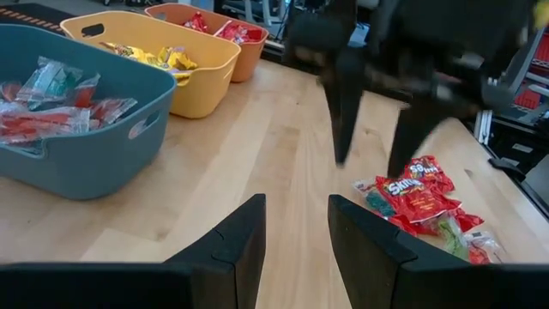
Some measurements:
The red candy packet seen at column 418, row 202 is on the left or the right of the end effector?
Right, no doubt.
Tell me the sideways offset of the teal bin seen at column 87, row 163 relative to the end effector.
15.2 centimetres left, approximately.
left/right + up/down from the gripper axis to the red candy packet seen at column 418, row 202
Go 14.7 centimetres right and 9.7 centimetres down.
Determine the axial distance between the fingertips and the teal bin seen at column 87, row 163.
About 9.4 centimetres.
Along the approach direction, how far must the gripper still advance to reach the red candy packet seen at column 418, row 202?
About 17.6 centimetres, forward only.
